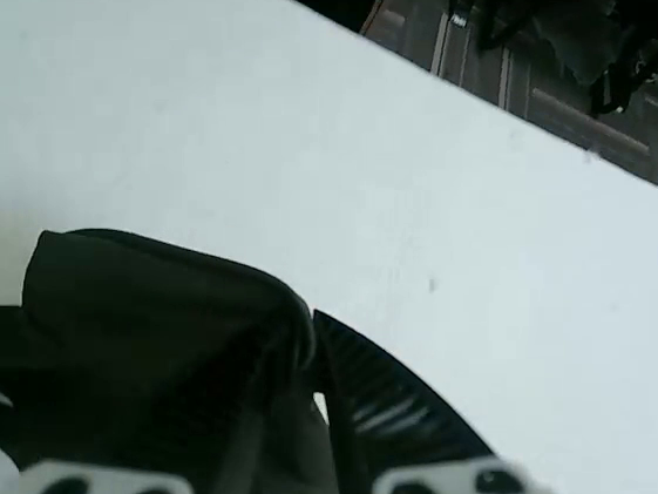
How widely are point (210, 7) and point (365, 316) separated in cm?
25.6

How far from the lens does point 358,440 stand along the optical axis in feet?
0.295

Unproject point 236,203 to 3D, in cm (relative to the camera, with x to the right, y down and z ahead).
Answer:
(-5.9, -2.8, 33.6)

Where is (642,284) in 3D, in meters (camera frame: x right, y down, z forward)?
(0.255, 0.031, 0.432)

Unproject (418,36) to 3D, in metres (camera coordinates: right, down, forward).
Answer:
(0.292, -0.687, 1.734)

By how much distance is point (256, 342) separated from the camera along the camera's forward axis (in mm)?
120

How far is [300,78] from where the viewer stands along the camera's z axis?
398 millimetres

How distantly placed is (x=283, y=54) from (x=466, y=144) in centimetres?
16.2

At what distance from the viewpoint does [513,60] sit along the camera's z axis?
186.1 cm

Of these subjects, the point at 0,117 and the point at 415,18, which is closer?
the point at 0,117

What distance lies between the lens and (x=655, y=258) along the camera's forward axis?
0.451 m

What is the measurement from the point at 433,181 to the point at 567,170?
0.463 ft

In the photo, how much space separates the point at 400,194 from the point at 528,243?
110 millimetres

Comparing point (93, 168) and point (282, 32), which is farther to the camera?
point (282, 32)

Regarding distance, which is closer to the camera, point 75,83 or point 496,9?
point 75,83

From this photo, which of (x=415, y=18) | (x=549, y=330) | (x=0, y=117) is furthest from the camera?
(x=415, y=18)

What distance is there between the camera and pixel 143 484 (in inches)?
2.99

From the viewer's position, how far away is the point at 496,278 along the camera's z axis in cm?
38.4

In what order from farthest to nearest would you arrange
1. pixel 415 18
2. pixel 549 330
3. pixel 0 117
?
1. pixel 415 18
2. pixel 549 330
3. pixel 0 117

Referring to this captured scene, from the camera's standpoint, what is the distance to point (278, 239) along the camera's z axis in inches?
13.23

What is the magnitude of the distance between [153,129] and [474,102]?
0.269 meters

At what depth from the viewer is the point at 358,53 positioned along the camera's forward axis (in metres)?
0.431

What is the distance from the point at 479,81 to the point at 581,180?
1.403 metres
